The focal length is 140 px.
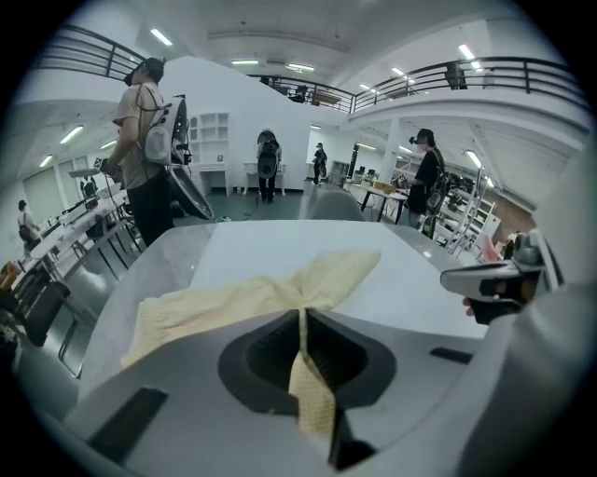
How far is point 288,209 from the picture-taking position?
2740 mm

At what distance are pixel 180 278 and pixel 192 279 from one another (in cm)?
3.3

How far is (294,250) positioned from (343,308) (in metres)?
0.201

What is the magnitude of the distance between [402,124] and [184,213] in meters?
4.911

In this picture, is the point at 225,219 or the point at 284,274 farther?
the point at 225,219

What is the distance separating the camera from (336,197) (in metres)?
0.827

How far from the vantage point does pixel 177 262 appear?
0.934ft

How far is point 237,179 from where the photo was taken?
10.690 feet

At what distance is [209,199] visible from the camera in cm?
275.6

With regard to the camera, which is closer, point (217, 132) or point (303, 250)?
point (303, 250)

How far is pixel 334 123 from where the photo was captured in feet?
13.748

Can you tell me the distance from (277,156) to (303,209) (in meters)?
1.140

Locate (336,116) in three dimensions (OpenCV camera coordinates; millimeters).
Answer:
(1235, -4422, 4039)

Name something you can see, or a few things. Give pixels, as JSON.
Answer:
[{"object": "person", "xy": [140, 137]}]

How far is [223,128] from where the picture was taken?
2.475 metres

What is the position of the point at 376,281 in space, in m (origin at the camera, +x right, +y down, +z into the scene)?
(0.184, 0.104, 0.318)

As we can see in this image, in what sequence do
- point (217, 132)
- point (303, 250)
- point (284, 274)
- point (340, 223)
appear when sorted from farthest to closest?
point (217, 132), point (340, 223), point (303, 250), point (284, 274)

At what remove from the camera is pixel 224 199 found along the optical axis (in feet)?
9.210
